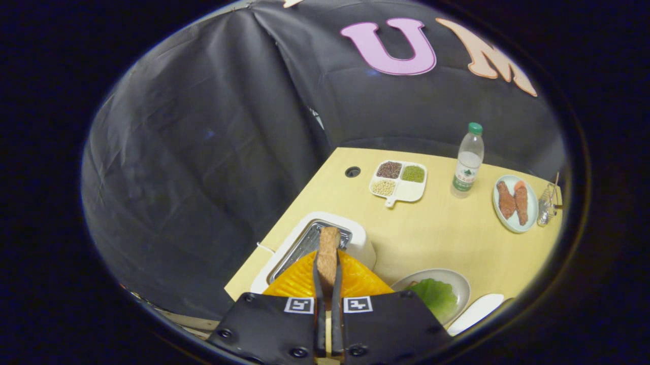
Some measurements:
How distant is the toaster located at [363, 238] from point [283, 132]? Answer in a sentence. Answer: They're about 622 mm apart.
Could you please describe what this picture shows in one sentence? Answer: A gripper holds a brown, bread-like piece over a white toaster on a light wooden table, with a plastic bottle, a divided dish of beans or grains, and plates of food nearby, in front of a dark cloth backdrop with large letters.
Could you check if point [208, 237] is closer to the camera than 1000 mm? (yes/no) Answer: yes
What's the depth of the bread slice located at [328, 251] in this frame? Tell me briefly. Answer: 120 mm or so.
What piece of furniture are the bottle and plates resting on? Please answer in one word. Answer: Table
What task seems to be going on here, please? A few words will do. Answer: Moving bread at a toaster
How far does the camera sit from the toaster located at [363, 238]? Tell me briefly. Answer: Approximately 216 mm.
